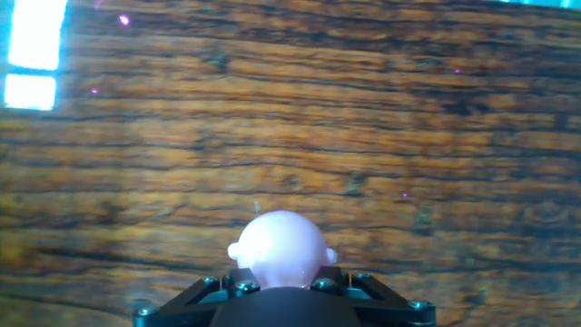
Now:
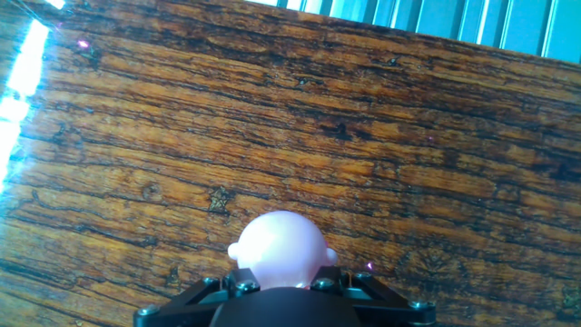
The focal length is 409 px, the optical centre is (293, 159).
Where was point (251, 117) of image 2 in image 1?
[376, 104]
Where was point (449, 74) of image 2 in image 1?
[560, 42]
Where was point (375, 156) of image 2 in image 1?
[494, 127]
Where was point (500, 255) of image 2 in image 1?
out of view
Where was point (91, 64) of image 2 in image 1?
[220, 71]
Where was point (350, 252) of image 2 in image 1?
[475, 216]
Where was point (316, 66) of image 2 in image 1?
[435, 47]
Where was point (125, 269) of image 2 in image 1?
hidden
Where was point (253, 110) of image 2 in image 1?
[378, 97]
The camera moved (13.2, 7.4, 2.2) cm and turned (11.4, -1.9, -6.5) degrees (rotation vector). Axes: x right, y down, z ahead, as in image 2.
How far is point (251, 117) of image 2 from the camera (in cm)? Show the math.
In image 1: (376, 104)
Lens distortion: small
Corrected for the turn = (376, 104) rotated by (-11.4, 1.9, 6.5) degrees = (391, 196)
Disparity in x = 391 − 251 = 140 px
Pixels from centre = 391 − 293 = 98 px
Depth = (focal length × move right − pixels from centre × move ahead) / disparity = (409 × 13.2 − 98 × 2.2) / 140 = (5398.8 − 215.6) / 140 = 5183.2 / 140 = 37.0 cm
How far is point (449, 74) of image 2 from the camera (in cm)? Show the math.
In image 1: (560, 42)
Lens distortion: small
Corrected for the turn = (560, 42) rotated by (-11.4, 1.9, 6.5) degrees = (579, 156)
Disparity in x = 579 − 449 = 130 px
Pixels from centre = 579 − 293 = 286 px
Depth = (focal length × move right − pixels from centre × move ahead) / disparity = (409 × 13.2 − 286 × 2.2) / 130 = (5398.8 − 629.2) / 130 = 4769.6 / 130 = 36.7 cm
